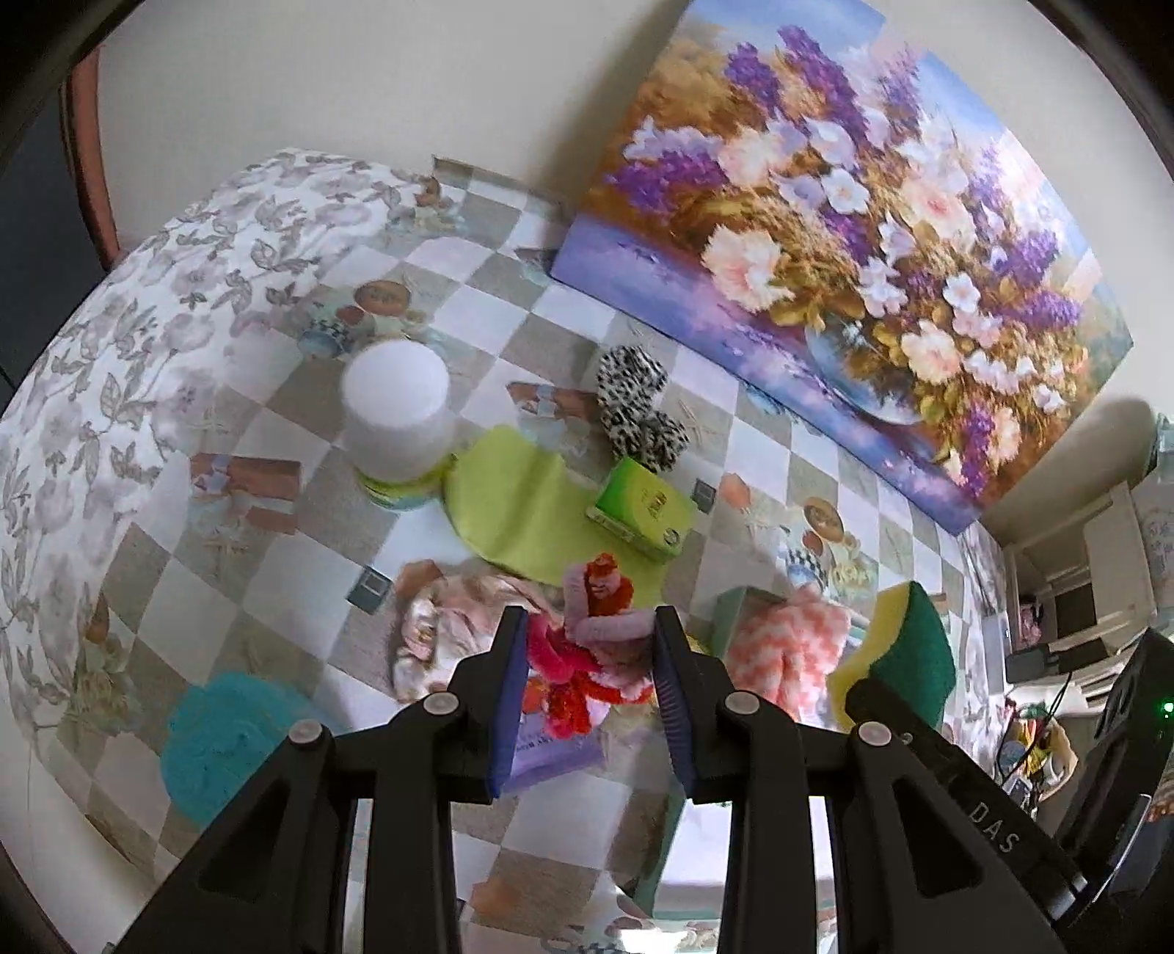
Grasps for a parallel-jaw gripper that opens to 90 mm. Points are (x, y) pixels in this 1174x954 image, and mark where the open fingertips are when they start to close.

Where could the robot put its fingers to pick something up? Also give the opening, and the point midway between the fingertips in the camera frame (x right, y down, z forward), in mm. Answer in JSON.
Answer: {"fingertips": [[325, 432], [470, 413]], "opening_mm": 76, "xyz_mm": [-94, -41, 209]}

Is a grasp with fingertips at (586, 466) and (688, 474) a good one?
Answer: Yes

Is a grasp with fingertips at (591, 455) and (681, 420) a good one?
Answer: Yes

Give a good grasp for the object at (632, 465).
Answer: [[586, 438], [691, 449]]

